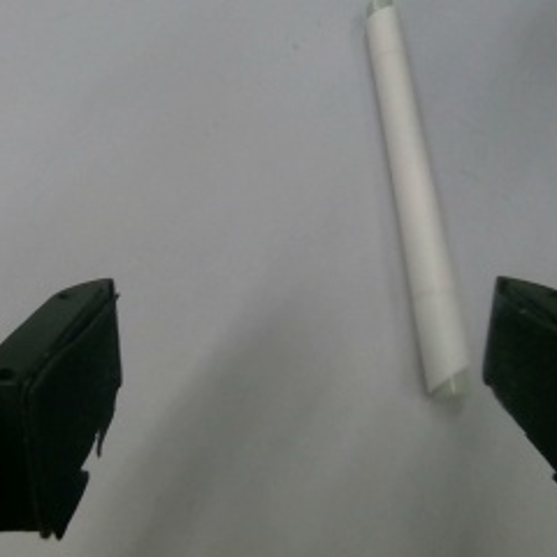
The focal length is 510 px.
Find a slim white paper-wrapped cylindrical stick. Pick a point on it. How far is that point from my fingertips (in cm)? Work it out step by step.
Where the fingertips would meet: pixel (291, 312), depth ≈ 11.4 cm
Slim white paper-wrapped cylindrical stick: pixel (416, 198), depth ≈ 16.4 cm
Forward = object depth - fingertip depth = 16.4 - 11.4 = 5.0 cm
Right of the fingertips ≈ 4.5 cm
Down from the fingertips ≈ -3.4 cm
Total distance = sqrt(forward^2 + right^2 + down^2) = sqrt(5.0^2 + 4.5^2 + (-3.4)^2) = 7.5 cm
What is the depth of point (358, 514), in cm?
13.3
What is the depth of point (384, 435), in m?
0.140
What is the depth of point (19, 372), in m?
0.064
